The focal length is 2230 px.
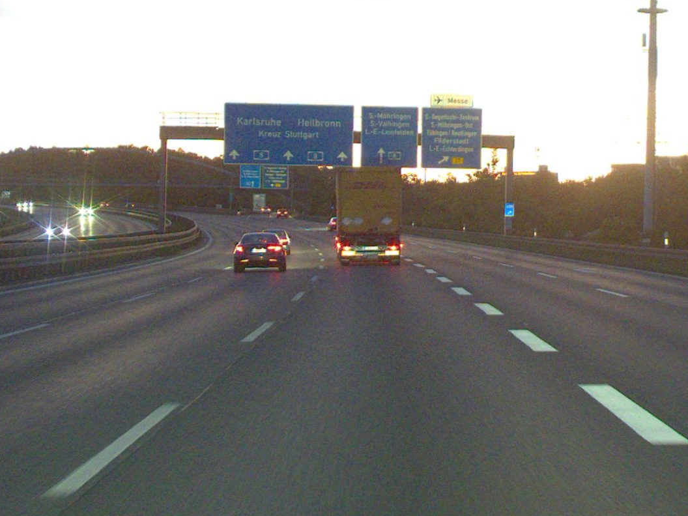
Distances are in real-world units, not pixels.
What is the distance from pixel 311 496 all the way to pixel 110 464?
223 cm

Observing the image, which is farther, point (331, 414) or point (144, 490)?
point (331, 414)

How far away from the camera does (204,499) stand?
12557 mm

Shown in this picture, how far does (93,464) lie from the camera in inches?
561

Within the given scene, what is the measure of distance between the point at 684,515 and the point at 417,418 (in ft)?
18.6

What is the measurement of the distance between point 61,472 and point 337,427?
330 centimetres

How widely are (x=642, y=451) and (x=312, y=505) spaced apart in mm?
3544

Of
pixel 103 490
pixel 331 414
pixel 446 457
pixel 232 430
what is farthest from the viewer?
pixel 331 414

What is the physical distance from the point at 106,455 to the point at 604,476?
3.39 metres

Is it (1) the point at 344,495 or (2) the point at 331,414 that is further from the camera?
(2) the point at 331,414

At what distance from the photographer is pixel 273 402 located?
18.8 m

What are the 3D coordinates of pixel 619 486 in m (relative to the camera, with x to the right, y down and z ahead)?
(1.59, 1.31, 12.86)

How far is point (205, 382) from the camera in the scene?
70.8 feet

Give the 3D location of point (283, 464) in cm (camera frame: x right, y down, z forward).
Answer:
(-38, 130, 1418)

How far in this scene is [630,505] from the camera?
12041 mm

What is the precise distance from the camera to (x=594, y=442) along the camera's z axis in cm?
1544

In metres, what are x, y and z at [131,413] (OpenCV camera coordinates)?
(-1.70, 1.24, 17.99)

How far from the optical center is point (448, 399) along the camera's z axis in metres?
19.2

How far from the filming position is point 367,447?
15.2m

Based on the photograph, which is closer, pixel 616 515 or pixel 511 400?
pixel 616 515

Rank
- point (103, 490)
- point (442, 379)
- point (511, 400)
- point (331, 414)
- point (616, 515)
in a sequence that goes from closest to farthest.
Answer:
point (616, 515) < point (103, 490) < point (331, 414) < point (511, 400) < point (442, 379)

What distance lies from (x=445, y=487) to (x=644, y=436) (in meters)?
3.38

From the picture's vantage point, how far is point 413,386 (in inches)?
811
